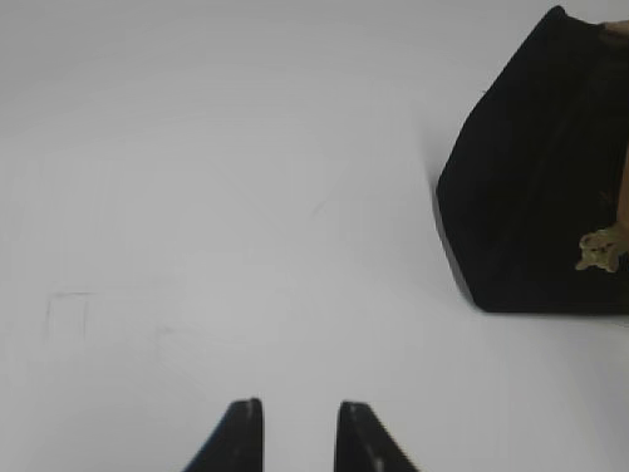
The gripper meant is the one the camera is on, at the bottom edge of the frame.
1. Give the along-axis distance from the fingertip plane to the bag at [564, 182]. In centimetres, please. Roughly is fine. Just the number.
23
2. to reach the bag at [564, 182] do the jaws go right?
yep
